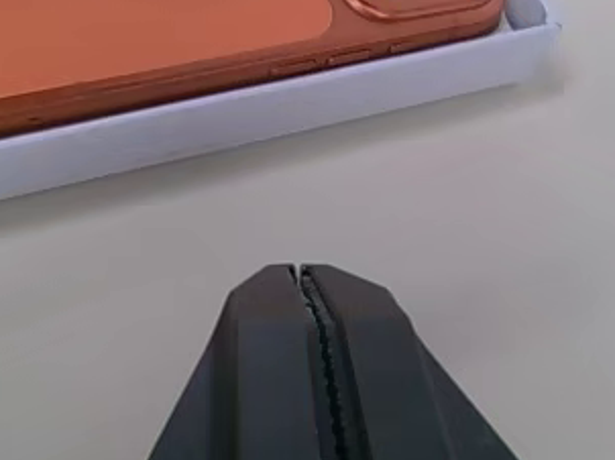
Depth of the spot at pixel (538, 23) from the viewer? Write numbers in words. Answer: twenty-two centimetres
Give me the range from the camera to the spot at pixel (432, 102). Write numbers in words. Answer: twenty-two centimetres
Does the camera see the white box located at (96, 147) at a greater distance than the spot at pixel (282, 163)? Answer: no
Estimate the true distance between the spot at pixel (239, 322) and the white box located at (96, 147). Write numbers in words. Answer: ten centimetres
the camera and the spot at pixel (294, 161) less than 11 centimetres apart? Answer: no
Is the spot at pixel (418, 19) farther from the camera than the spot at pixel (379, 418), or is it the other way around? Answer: the spot at pixel (418, 19)
